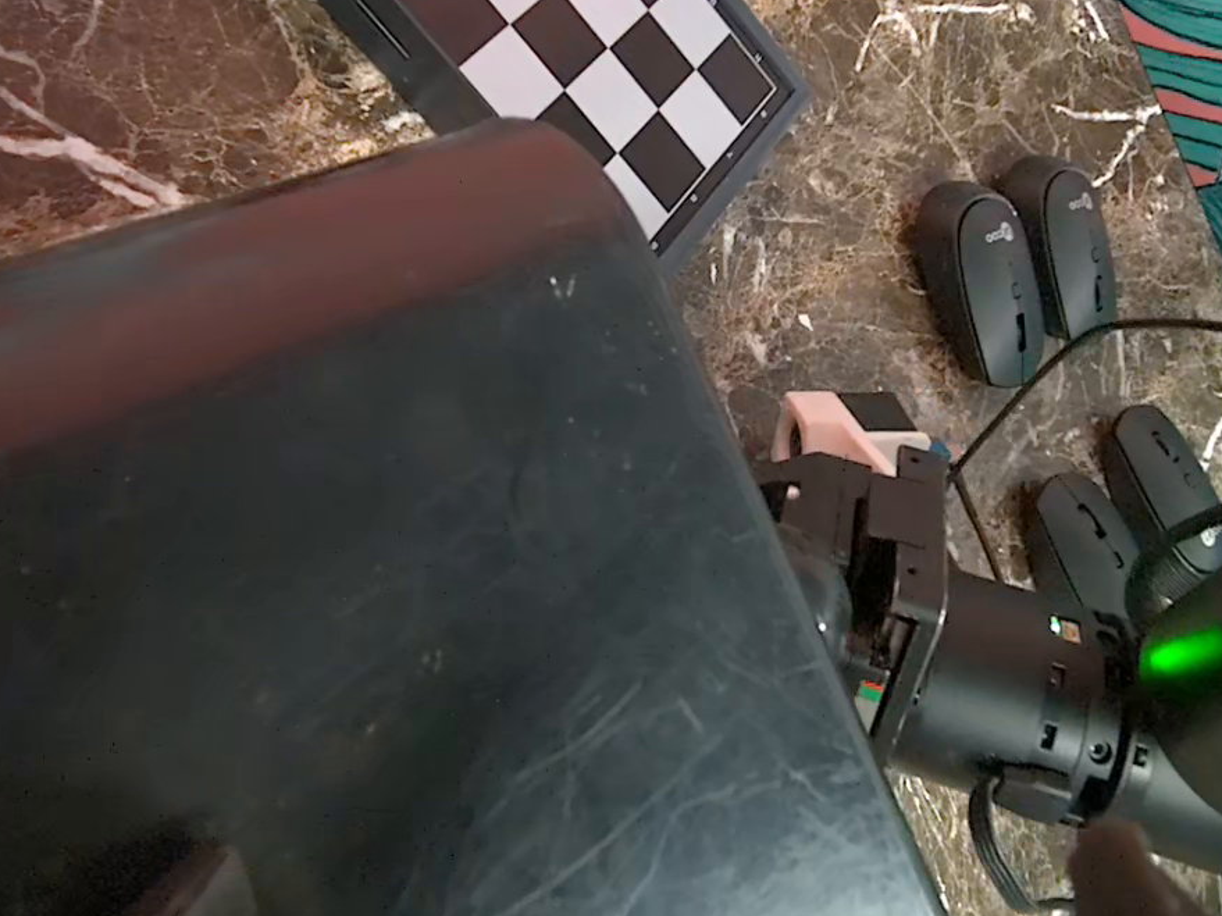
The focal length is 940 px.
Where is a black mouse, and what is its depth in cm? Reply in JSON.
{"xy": [972, 250], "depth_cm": 42.7}
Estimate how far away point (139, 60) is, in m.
0.292
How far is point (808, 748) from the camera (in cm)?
13.8
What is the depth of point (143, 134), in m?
0.288
